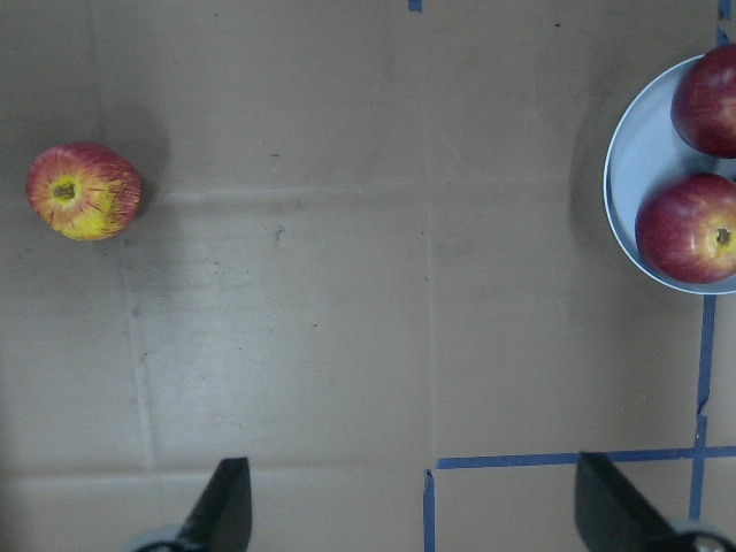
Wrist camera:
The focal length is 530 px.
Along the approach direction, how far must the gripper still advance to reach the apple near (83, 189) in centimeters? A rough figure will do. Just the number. 22
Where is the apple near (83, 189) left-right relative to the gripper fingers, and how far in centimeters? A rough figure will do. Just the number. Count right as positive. -21
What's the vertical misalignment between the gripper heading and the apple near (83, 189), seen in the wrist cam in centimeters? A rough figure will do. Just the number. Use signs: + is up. 10
